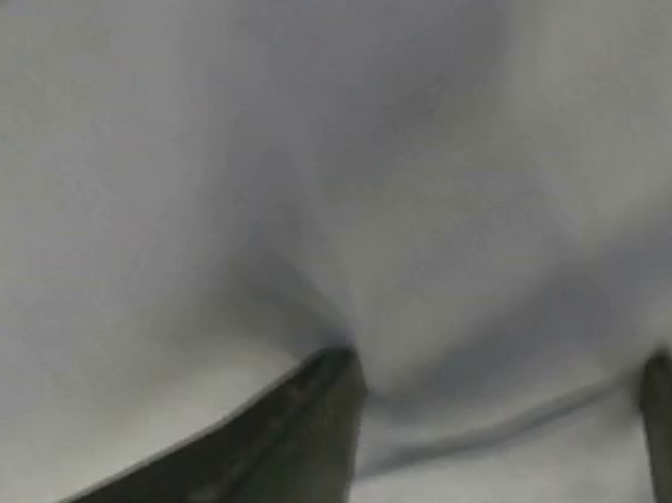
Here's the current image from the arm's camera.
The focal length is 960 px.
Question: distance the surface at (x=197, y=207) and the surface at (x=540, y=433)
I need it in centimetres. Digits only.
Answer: 6.3

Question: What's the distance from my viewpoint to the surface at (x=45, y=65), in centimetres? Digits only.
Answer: 13.8

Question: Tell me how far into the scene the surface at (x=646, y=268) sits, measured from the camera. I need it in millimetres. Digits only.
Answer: 135

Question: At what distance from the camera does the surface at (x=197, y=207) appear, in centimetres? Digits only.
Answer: 14.4

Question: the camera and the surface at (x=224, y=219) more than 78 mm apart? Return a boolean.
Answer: True

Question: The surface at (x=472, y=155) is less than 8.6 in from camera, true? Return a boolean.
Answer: True

